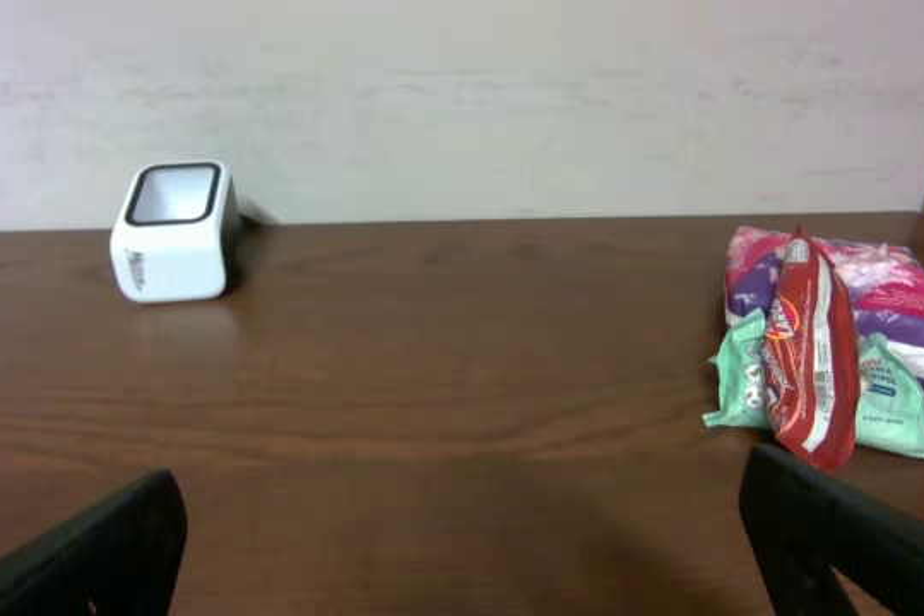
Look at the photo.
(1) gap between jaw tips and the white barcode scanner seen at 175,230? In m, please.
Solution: About 0.423 m straight-line.
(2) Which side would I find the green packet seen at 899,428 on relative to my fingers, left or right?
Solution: Right, judging by the image.
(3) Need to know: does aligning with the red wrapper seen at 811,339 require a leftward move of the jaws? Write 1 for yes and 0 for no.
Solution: 0
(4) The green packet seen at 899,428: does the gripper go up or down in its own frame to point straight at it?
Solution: For pointing at the green packet seen at 899,428, the required vertical shift in the gripper's own frame is down.
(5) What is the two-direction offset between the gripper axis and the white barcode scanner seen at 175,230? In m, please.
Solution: Move 0.221 m to the left and 0.058 m down.
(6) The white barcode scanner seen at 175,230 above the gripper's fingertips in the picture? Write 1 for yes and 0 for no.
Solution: 1.
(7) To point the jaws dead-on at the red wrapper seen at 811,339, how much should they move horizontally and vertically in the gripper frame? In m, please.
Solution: The alignment correction needed for the red wrapper seen at 811,339 in gripper coordinates is 0.202 m to the right and 0.073 m down.
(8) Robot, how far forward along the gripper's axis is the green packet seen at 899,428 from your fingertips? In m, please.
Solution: Something like 0.179 m.
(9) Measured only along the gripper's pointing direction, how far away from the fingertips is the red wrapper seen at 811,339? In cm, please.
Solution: Still 20.0 cm.
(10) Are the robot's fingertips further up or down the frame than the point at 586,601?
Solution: In the frame, the robot's fingertips appear further up.
